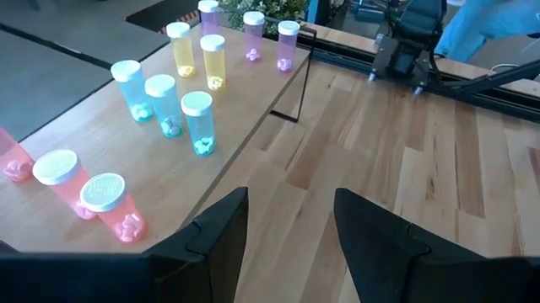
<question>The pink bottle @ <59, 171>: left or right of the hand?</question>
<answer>Left!</answer>
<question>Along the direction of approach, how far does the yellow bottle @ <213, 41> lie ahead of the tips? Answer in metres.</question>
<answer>Estimated 0.226 m.</answer>
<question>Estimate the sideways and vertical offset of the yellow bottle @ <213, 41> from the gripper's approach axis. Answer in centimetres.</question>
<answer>Move the gripper 7.5 cm to the left and 6.9 cm up.</answer>
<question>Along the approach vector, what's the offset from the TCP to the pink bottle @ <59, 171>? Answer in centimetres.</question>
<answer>About 6.6 cm, forward only.</answer>
